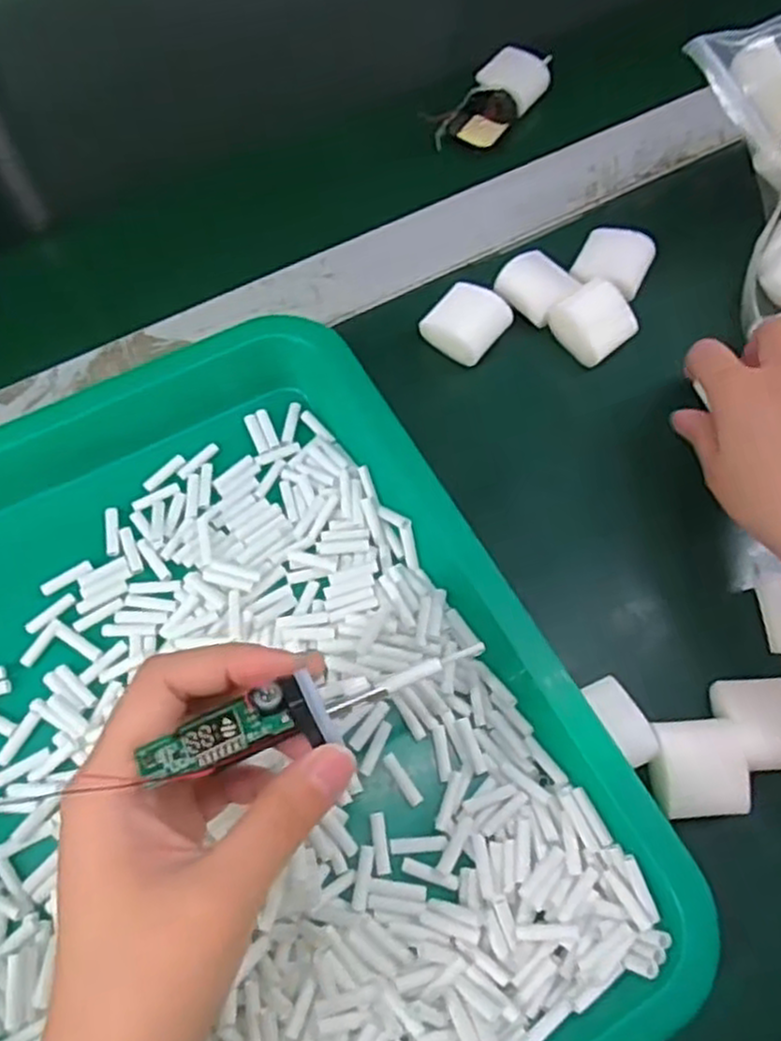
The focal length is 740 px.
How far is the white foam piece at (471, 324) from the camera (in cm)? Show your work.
Opposite edges: (493, 291), (440, 353)
True span ≈ 4.2 cm
Span in the image = sqrt((493 - 440)^2 + (353 - 291)^2) = 82 px
Distance = focal length * true span / span in the image = 740 * 4.2 / 82 = 37.9 cm
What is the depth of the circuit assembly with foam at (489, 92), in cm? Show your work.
Opposite edges: (437, 151), (547, 55)
True span ≈ 9.3 cm
Span in the image = sqrt((547 - 437)^2 + (151 - 55)^2) = 146 px
Distance = focal length * true span / span in the image = 740 * 9.3 / 146 = 47.1 cm
